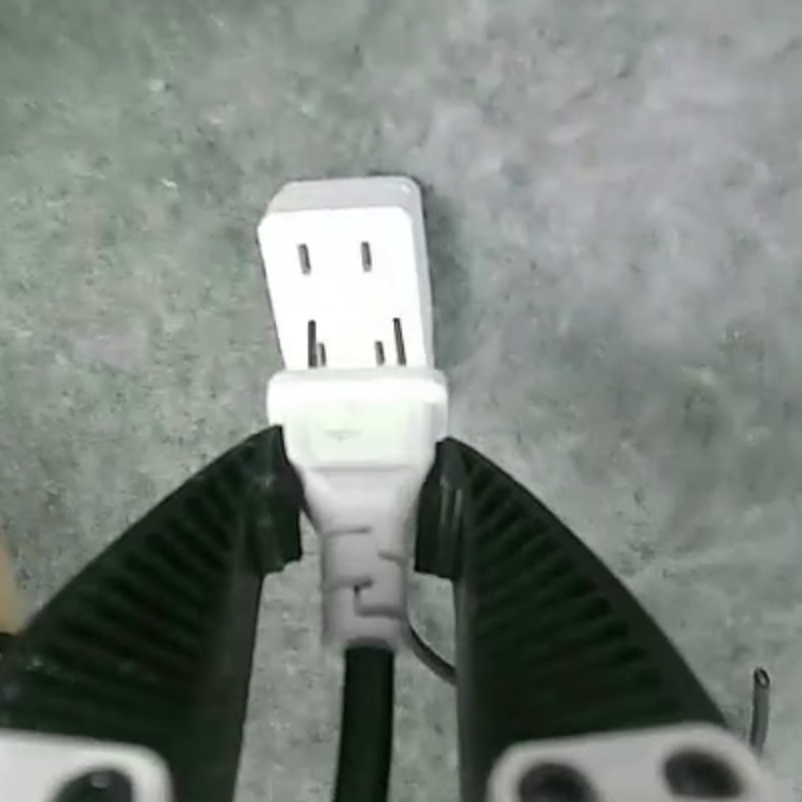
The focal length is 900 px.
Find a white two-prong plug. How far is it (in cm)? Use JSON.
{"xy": [357, 401], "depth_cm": 11.4}
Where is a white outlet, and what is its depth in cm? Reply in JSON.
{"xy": [343, 241], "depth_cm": 16.9}
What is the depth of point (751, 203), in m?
0.178
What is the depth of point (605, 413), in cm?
20.6
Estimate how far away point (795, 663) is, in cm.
24.0
